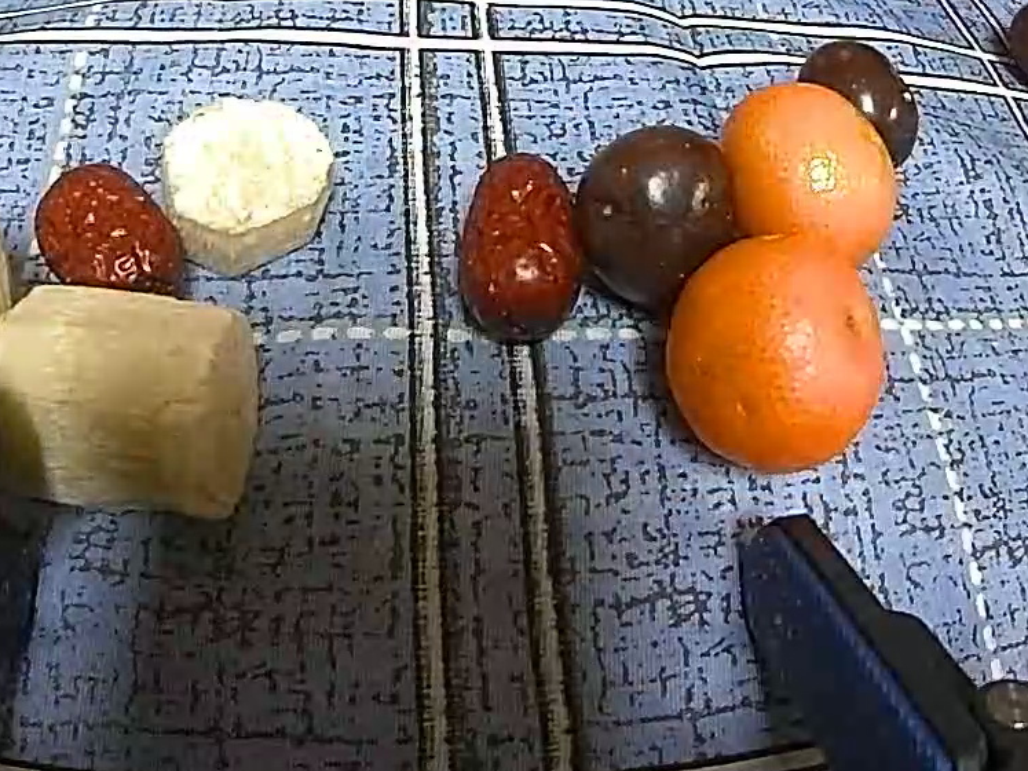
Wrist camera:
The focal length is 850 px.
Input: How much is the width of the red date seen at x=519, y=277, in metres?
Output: 0.02 m
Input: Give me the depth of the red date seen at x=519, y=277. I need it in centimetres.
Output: 12 cm
